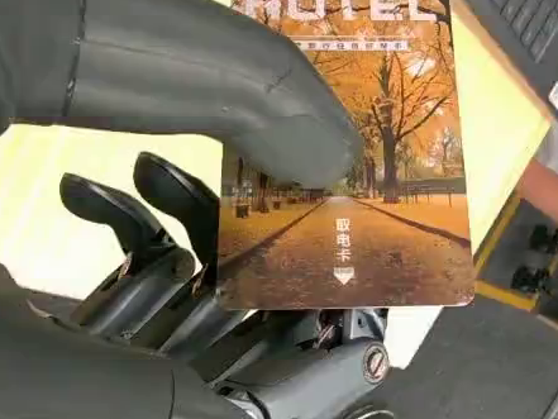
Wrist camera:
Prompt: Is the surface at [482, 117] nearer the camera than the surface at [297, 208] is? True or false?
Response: false

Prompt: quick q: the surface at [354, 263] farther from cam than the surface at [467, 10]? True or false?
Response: false

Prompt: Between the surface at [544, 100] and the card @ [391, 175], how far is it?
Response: 38.6 centimeters

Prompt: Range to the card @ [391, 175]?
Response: 12.1 centimeters

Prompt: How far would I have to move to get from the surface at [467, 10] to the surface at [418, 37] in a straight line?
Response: 28.0 centimeters

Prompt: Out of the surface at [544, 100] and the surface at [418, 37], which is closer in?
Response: the surface at [418, 37]

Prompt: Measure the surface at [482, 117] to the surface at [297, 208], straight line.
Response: 35.3 centimeters

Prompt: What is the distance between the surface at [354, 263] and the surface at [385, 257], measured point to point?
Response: 0.7 centimeters

